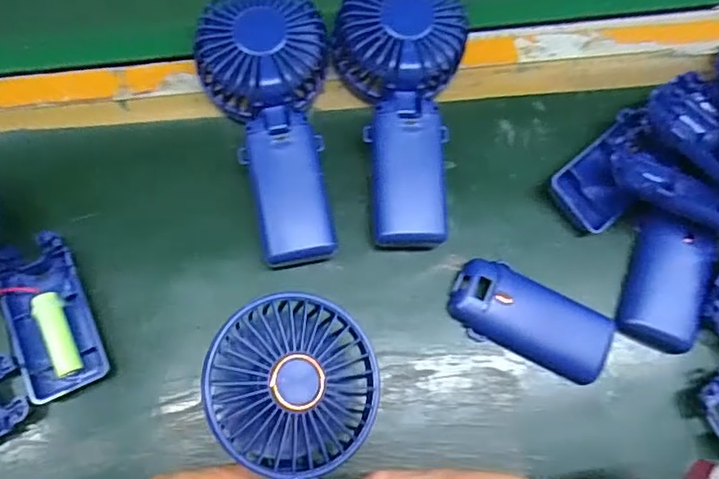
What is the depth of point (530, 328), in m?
0.328
